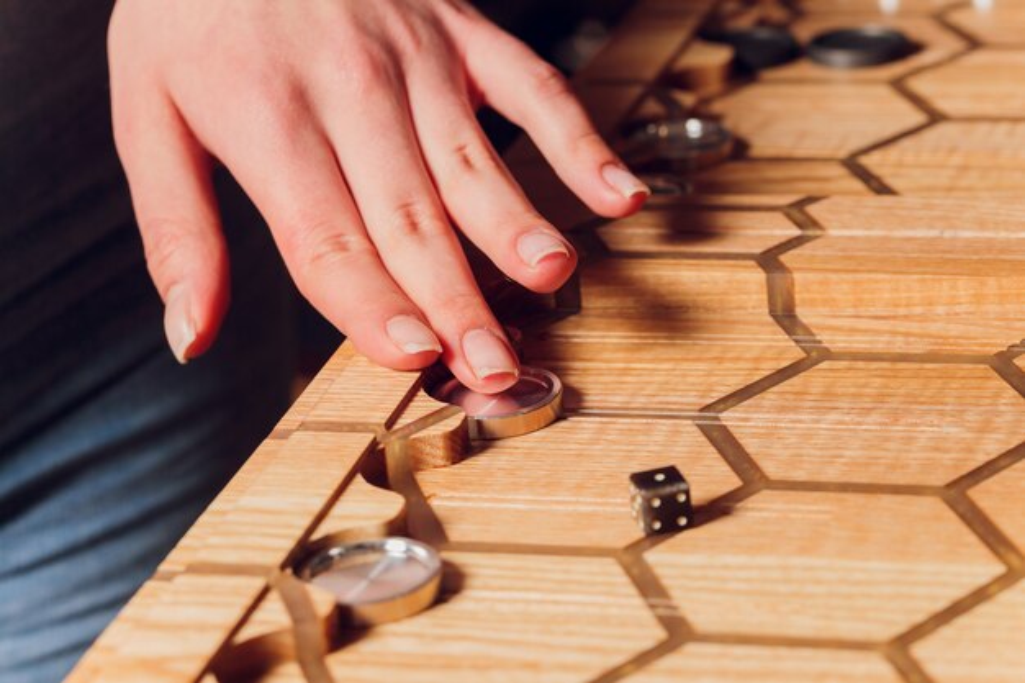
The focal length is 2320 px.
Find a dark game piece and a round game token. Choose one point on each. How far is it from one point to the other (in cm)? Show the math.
Dark game piece: at (860, 46), depth ≈ 75.8 cm
Round game token: at (375, 578), depth ≈ 45.0 cm
Gap across the image ≈ 20.0 cm
Depth gap = 75.8 - 45.0 = 30.8 cm
Straight-line distance = √(gap across the image² + depth gap²) = √(20.0² + 30.8²) = 36.7 cm
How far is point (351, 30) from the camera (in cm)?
60.3
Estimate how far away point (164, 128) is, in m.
0.60
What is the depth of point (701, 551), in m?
0.46
